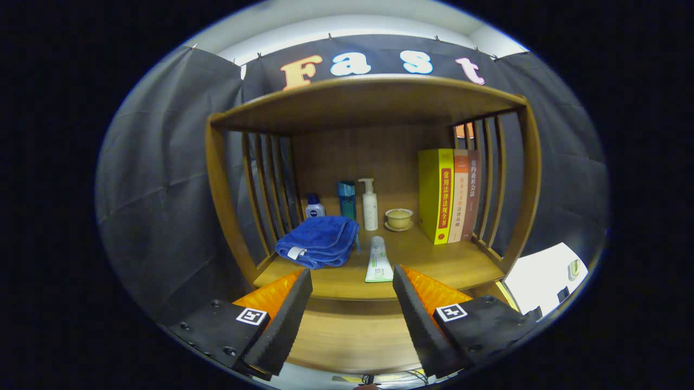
- Tell me the distance between the surface at (x=337, y=158) and the countertop near (x=434, y=265). Tell me briefly.
- ~43.2 centimeters
- how far away is the surface at (x=299, y=245) from the camera in this shot
Tell me briefly.
- Roughly 37.8 centimeters from the viewpoint.
- How far away does the countertop near (x=434, y=265) sit from the point where this was shot? Tell me briefly.
- It's about 32.6 centimeters away.
- Do you think the surface at (x=374, y=221) or the surface at (x=349, y=105) is closer to the camera? Tell me briefly.
- Pretty sure it's the surface at (x=349, y=105).
- Depth of the surface at (x=315, y=195) from the viewer? Tell me briefly.
- 55.8 centimeters from the camera.
- How far away does the surface at (x=312, y=183) sit from the point where this was shot? Tell me briefly.
- I'd say 56.4 centimeters.
- How far off is the surface at (x=359, y=142) from whoever took this picture? Tell me briefly.
- Somewhere near 51.0 centimeters.
- Distance of the surface at (x=337, y=158) from the lens? Tell me briefly.
- I'd say 53.5 centimeters.
